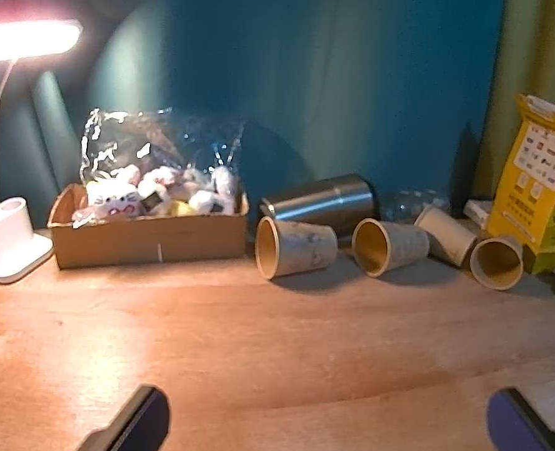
At which pixel can you see a steel tumbler, and how far away, in inches? -> [319, 197], 20.5 inches
Judging from the image, how far is the lit desk lamp located at [9, 249] from the surface at [491, 39], in inches? Tell me briefly. -> About 31.6 inches.
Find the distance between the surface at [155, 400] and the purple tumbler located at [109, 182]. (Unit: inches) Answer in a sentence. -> I can't find the purple tumbler in this picture.
